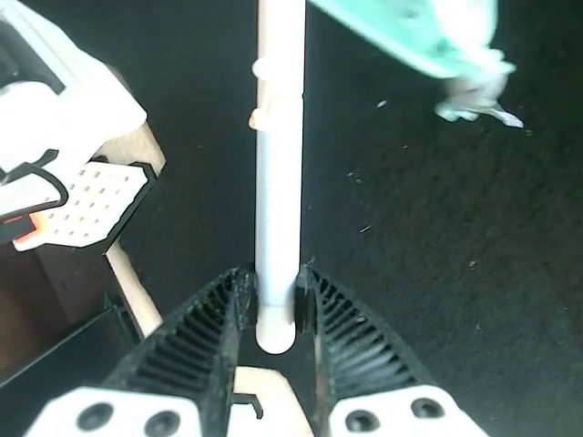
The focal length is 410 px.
farthest of the pale pink pen at (280, 155) and the wooden block at (82, 192): the wooden block
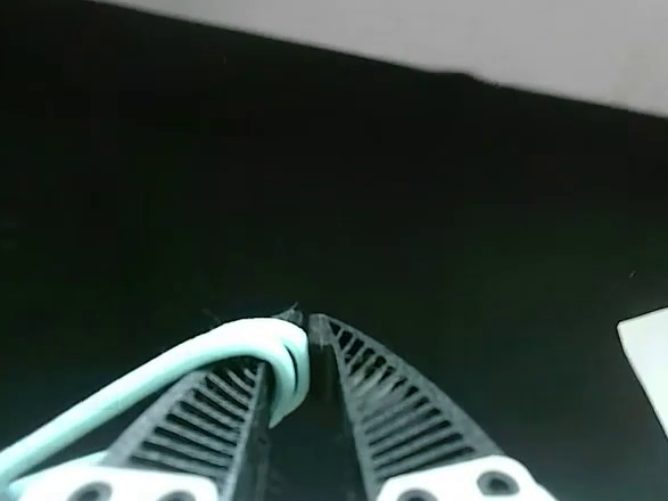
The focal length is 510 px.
farthest of point (360, 409) and point (652, 188): point (652, 188)
